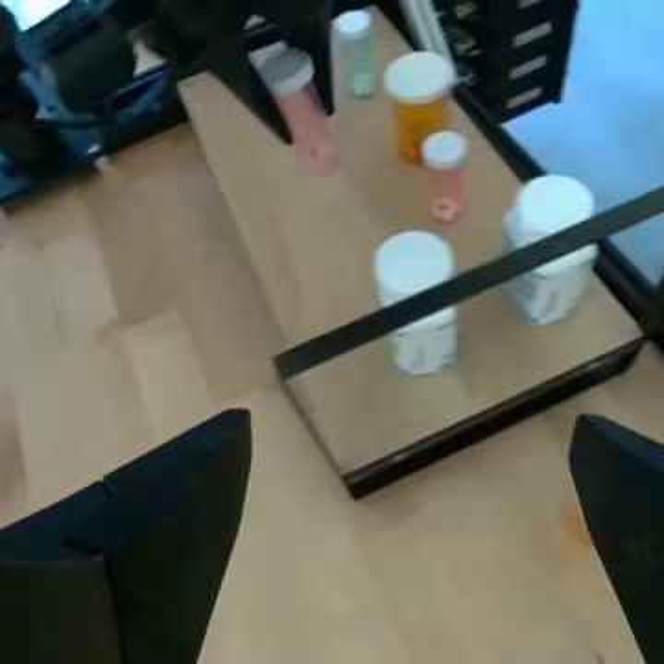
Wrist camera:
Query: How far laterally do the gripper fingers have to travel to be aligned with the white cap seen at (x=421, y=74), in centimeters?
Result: Right 3.0 centimeters.
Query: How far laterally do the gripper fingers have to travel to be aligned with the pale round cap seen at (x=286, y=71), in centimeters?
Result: Left 4.5 centimeters.
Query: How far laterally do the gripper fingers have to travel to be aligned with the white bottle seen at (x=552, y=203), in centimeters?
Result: Right 8.8 centimeters.
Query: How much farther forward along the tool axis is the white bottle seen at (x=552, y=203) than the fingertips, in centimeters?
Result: Roughly 21.6 centimeters.
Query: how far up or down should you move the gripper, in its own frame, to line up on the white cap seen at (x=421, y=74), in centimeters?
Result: Up 8.6 centimeters.
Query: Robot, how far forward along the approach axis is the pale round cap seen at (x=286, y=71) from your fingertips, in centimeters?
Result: Roughly 20.5 centimeters.
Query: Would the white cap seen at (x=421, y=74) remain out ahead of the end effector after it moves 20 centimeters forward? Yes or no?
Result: Yes.
